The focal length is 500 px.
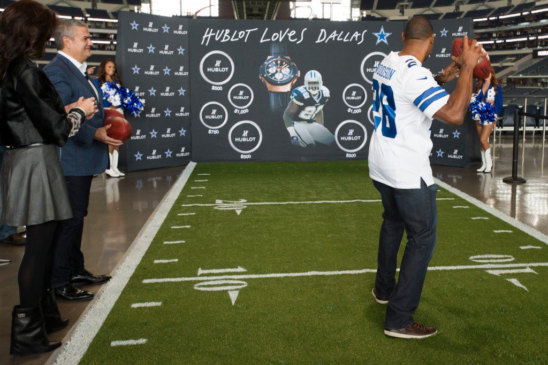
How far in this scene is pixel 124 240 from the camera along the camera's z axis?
468 centimetres

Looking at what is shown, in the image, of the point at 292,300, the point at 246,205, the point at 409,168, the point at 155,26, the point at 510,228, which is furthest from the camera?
the point at 155,26

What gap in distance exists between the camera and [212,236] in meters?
4.70

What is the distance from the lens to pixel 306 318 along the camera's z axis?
9.73 ft

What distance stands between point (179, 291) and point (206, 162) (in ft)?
20.5

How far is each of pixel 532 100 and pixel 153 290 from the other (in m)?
26.1

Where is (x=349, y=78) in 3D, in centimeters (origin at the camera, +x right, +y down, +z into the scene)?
(143, -197, 958)

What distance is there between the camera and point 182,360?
2.51 m

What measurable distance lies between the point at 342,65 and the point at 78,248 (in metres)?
7.09

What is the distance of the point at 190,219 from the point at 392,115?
3.16 m

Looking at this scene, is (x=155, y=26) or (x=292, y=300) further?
(x=155, y=26)

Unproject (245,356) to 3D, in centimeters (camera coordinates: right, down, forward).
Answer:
(-14, 87, 253)

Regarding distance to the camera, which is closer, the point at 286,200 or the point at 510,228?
the point at 510,228

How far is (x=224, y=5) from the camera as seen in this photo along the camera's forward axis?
23.0m

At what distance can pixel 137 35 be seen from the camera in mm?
8422

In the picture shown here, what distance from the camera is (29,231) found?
99.9 inches

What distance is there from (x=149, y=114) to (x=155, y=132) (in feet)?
1.15

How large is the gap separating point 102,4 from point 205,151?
2967 centimetres

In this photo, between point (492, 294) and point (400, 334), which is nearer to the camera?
point (400, 334)

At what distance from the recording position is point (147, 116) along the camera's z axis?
869 centimetres

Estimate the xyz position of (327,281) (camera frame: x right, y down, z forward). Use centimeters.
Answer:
(38, 70, 354)

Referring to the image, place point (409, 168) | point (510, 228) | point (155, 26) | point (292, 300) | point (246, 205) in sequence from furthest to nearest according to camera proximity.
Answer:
point (155, 26)
point (246, 205)
point (510, 228)
point (292, 300)
point (409, 168)

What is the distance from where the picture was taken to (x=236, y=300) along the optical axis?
3.24m
